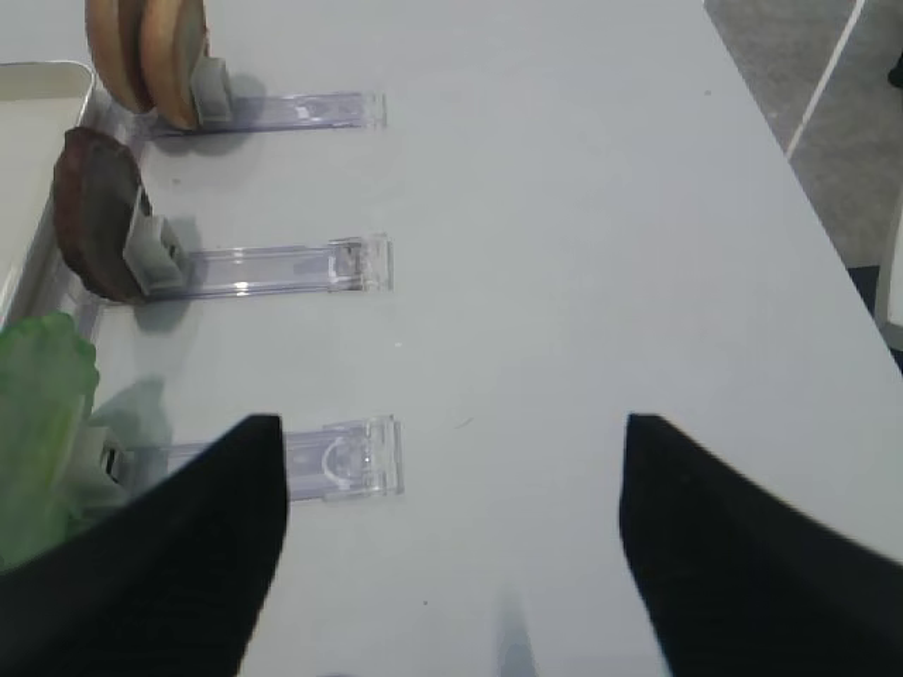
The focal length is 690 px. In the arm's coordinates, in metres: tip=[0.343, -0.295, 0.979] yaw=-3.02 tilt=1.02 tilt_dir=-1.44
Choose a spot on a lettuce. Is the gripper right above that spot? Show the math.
Lettuce: pixel (43, 425)
Where the gripper would land: (458, 675)
Error right in the picture: about -0.169 m
Error up in the picture: about 0.082 m
Picture right, in the arm's axes = (cos(yaw), sin(yaw)) = (cos(-3.02), sin(-3.02)) = (-0.993, -0.121)
Picture up, in the arm's axes = (-sin(yaw), cos(yaw)) = (0.121, -0.993)
Move = error right * picture right + error up * picture up = -0.169 * (-0.993, -0.121) + 0.082 * (0.121, -0.993) = (0.178, -0.061) m
Target = tip + move = (0.343, -0.295) + (0.178, -0.061) = (0.521, -0.356) m
Length of the move = sqrt(0.178^2 + (-0.061)^2) = 0.188 m
Lined up (within 0.02 m)? 0.188 >= 0.02, so no
